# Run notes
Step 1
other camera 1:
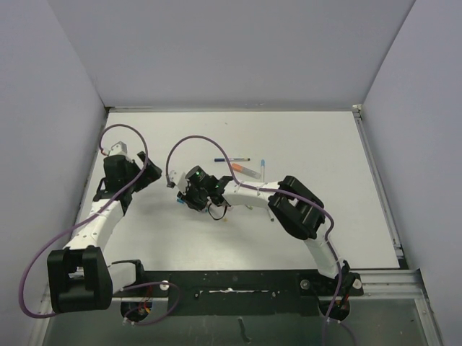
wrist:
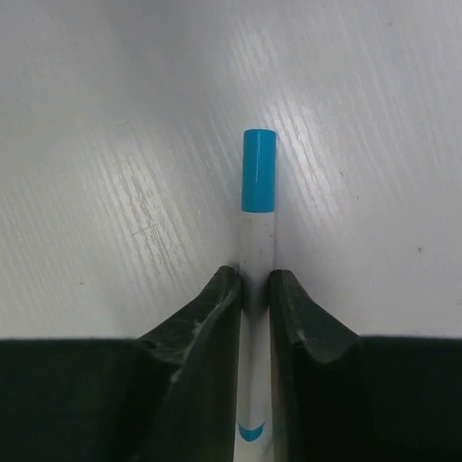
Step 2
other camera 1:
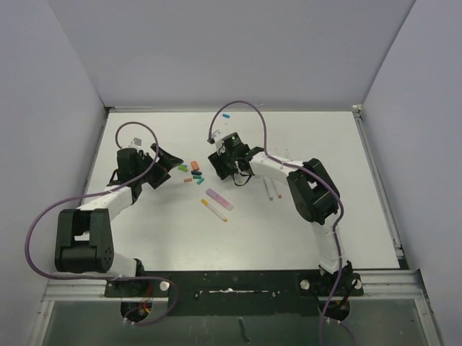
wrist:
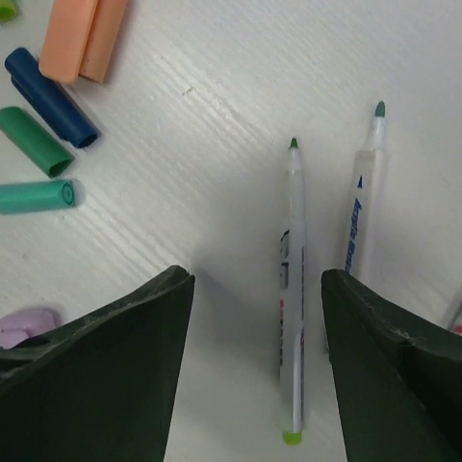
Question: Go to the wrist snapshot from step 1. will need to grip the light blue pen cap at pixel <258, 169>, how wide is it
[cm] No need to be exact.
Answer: 1 centimeter

